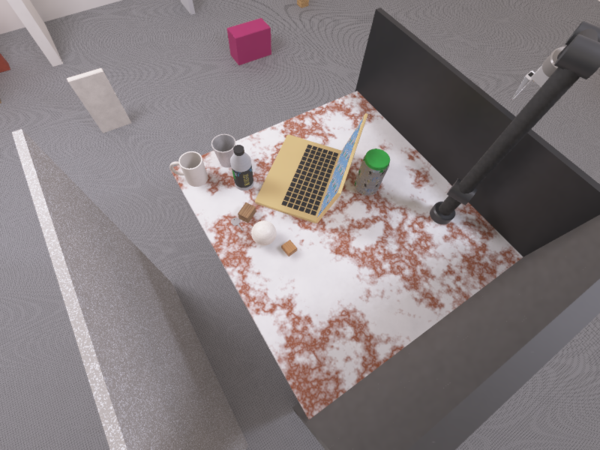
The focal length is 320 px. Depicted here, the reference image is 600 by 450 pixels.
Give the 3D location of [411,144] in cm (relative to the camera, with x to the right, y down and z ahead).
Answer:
(40.2, -29.1, 114.1)

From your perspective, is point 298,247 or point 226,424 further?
point 226,424

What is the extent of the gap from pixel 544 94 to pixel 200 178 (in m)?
0.868

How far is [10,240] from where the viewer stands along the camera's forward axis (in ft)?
5.784

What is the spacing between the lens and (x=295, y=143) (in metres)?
1.098

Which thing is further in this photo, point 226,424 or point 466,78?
point 226,424

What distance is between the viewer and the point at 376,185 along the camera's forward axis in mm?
977

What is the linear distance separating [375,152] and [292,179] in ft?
0.897

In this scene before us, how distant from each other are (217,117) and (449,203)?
6.080ft

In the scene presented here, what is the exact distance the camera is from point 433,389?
1.092 feet

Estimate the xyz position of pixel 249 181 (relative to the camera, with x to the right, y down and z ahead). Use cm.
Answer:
(-15.6, -13.6, 97.8)

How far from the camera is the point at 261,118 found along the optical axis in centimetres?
230.4

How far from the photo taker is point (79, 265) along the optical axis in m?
0.627

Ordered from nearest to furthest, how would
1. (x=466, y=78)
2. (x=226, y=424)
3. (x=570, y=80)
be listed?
(x=570, y=80), (x=466, y=78), (x=226, y=424)

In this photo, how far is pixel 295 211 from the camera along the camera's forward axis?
971 mm

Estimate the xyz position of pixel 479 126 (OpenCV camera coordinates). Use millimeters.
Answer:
(501, -275, 882)

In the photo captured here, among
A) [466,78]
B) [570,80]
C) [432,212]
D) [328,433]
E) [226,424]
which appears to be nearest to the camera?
[328,433]

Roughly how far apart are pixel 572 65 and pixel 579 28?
1.062ft

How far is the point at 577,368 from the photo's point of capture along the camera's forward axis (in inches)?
63.70

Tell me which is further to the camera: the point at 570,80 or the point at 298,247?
the point at 298,247

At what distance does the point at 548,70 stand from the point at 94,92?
7.301 feet

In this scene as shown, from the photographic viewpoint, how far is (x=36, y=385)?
1446 millimetres

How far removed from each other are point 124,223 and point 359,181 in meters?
1.495
